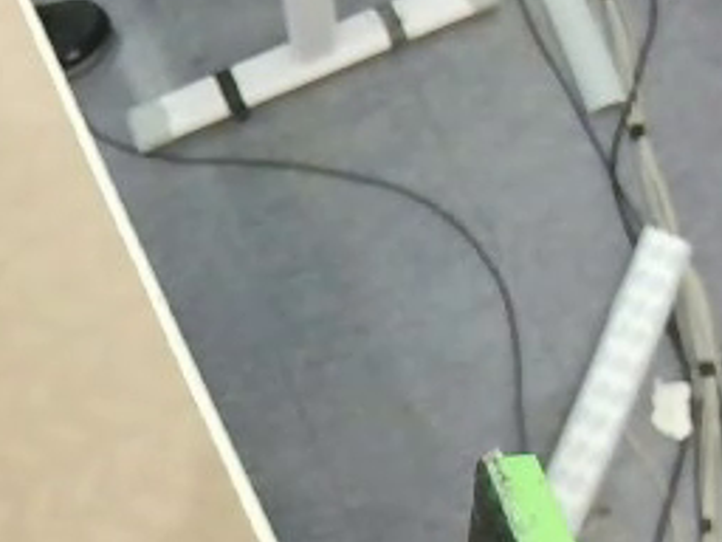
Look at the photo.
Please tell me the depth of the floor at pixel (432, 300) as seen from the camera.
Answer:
about 1.24 m
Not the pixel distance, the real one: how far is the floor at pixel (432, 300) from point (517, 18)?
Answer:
about 0.40 m
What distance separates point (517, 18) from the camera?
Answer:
about 1.34 m
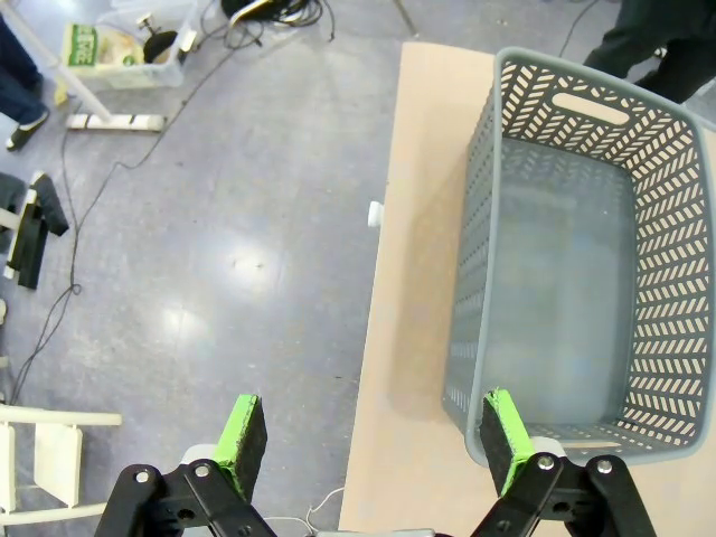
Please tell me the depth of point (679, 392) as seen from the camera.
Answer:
about 0.26 m
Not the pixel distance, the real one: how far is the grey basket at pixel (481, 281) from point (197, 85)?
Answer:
about 1.50 m
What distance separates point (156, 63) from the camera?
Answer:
about 1.33 m
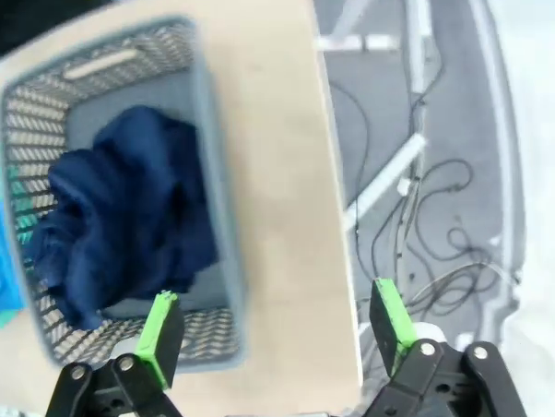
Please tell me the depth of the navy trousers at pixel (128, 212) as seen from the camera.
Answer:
about 0.29 m
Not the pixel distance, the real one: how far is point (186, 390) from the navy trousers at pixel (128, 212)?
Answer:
about 0.27 m
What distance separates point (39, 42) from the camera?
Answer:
about 0.35 m
